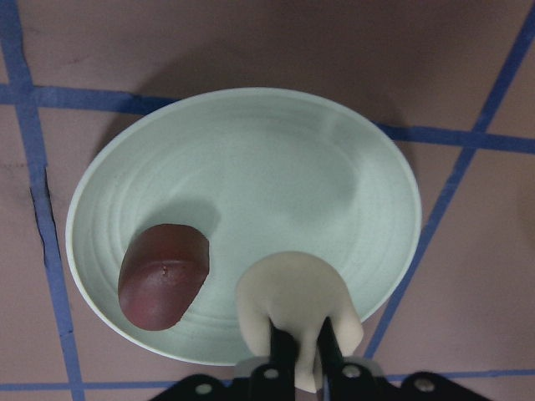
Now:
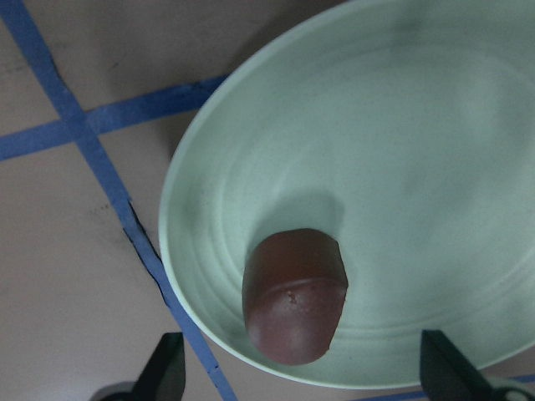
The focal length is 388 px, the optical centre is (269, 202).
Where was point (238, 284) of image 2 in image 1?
[118, 258]
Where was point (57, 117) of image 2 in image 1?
[6, 82]
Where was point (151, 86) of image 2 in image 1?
[100, 85]
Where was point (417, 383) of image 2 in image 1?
[239, 364]
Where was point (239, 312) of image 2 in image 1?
[112, 280]
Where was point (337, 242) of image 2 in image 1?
[208, 242]
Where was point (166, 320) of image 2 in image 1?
[39, 278]
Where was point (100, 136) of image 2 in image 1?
[40, 108]
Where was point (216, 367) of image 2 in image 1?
[70, 331]
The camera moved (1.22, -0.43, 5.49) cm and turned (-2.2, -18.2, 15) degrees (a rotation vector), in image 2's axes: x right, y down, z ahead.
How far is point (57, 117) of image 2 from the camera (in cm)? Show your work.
Match in image 1: (6, 82)
Lens distortion: small
With the camera's turn undone = (6, 82) rotated by (2.2, 18.2, -15) degrees = (136, 132)
Shift in x = 136 − 57 = 79 px
Pixels from centre = 136 − 269 = -133 px
Depth = (focal length × move right − pixels from centre × move ahead) ÷ shift = (388 × 1.22 − (-133) × 5.49) ÷ 79 = (473.36 − (-730.17)) ÷ 79 = 1203.53 ÷ 79 = 15.2 cm
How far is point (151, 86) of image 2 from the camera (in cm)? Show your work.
Match in image 1: (100, 85)
Lens distortion: small
With the camera's turn undone = (100, 85) rotated by (2.2, 18.2, -15) degrees = (207, 109)
Shift in x = 207 − 151 = 56 px
Pixels from centre = 207 − 269 = -62 px
Depth = (focal length × move right − pixels from centre × move ahead) ÷ shift = (388 × 1.22 − (-62) × 5.49) ÷ 56 = (473.36 − (-340.38)) ÷ 56 = 813.74 ÷ 56 = 14.5 cm
